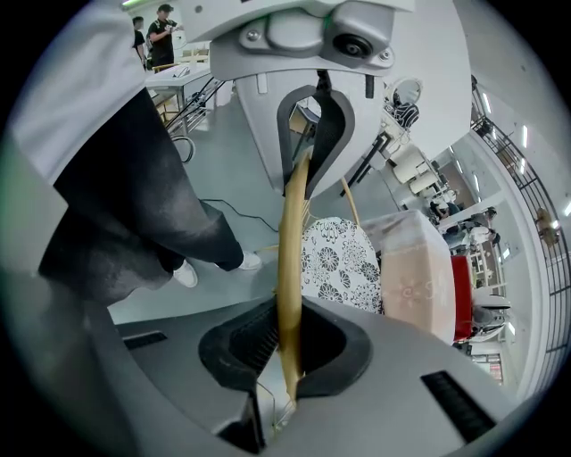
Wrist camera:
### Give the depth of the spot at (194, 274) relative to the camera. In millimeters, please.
Somewhere near 610 mm.

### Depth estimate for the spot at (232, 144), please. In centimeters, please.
The camera is 103.6 cm from the spot at (232, 144).

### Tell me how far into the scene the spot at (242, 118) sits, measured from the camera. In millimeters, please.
1229 mm from the camera.

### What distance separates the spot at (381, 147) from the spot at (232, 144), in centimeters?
They're about 143.9 cm apart.

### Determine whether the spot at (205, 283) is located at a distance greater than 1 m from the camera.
Nope.

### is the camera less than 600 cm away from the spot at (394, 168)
Yep.

